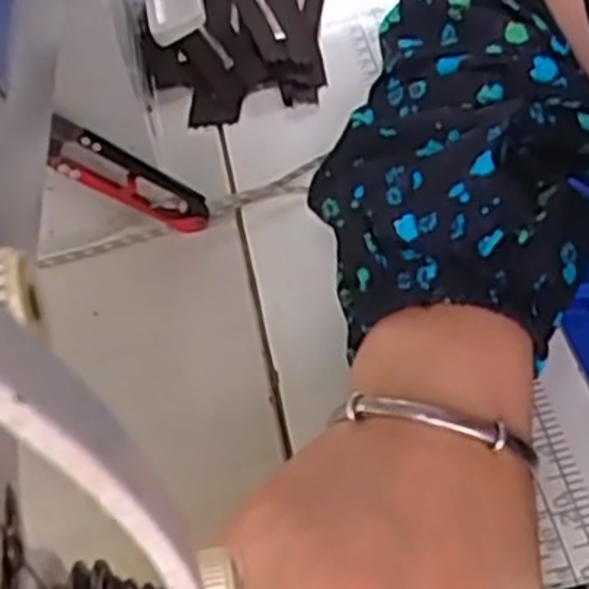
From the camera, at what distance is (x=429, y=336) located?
0.285m

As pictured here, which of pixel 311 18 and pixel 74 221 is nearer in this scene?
pixel 74 221

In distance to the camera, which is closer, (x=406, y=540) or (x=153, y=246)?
(x=406, y=540)

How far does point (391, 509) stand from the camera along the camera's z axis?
0.255 meters

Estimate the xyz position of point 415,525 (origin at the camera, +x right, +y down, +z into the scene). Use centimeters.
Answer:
(3.3, 6.3, 25.2)

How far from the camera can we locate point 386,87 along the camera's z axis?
0.364 m

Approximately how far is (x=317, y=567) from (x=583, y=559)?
10.3cm

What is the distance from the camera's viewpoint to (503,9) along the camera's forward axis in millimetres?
348

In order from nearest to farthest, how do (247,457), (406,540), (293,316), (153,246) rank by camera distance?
1. (406,540)
2. (247,457)
3. (293,316)
4. (153,246)

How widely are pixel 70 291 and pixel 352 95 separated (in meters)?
0.171

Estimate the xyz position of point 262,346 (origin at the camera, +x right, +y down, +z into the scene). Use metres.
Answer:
(-0.013, 0.021, 0.371)

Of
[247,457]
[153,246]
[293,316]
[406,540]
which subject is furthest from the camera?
[153,246]

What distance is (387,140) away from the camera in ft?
1.093

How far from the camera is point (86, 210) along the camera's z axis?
397 millimetres

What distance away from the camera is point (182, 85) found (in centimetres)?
47.9

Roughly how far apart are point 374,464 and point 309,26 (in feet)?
1.037

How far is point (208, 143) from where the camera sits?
1.492ft

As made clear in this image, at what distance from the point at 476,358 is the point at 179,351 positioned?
132 mm

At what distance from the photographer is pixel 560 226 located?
306 millimetres

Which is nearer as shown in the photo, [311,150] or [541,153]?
[541,153]

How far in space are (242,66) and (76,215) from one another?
0.409ft

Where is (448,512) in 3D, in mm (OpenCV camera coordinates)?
(43, 60, 256)

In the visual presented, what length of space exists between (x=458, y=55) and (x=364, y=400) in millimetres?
146
